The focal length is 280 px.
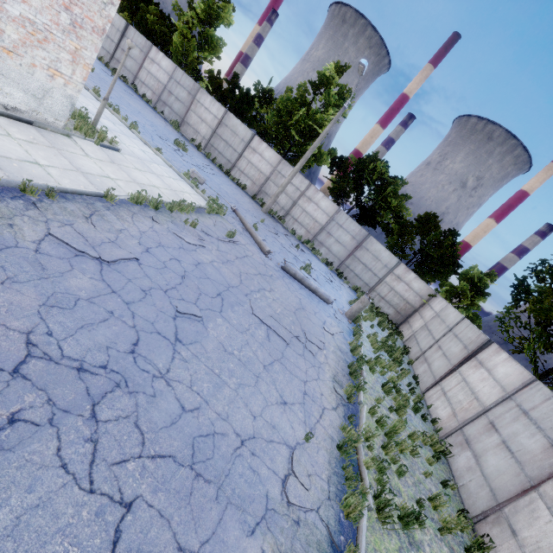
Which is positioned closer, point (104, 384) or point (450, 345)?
point (104, 384)

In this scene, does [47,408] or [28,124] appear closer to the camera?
[47,408]

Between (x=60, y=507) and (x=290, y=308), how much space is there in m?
7.94

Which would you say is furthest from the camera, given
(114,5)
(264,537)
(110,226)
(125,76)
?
(125,76)

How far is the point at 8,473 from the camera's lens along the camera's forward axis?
257 centimetres

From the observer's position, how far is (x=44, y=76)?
23.9ft

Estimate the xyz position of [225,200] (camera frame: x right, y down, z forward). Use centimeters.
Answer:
(-272, -412, 1490)

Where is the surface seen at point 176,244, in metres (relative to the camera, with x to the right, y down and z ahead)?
(-2.90, -0.94, 8.03)

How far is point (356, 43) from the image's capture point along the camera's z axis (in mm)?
75812

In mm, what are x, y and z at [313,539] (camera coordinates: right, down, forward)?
(536, 3840, 4035)

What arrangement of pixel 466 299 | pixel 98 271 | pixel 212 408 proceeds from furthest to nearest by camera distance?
1. pixel 466 299
2. pixel 98 271
3. pixel 212 408

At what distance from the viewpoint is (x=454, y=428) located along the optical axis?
9641mm

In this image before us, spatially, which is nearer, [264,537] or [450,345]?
[264,537]

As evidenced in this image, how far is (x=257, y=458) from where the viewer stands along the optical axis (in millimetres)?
4445

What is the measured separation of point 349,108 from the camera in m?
22.3

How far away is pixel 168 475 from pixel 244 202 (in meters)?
16.8

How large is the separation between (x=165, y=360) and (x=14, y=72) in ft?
26.7

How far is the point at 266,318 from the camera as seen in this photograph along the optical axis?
815 cm

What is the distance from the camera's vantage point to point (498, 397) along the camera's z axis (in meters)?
9.21

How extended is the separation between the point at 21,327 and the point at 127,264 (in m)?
2.49

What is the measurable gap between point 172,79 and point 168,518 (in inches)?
1094

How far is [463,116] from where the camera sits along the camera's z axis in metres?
77.2

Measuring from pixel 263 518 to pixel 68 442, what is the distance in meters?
2.68
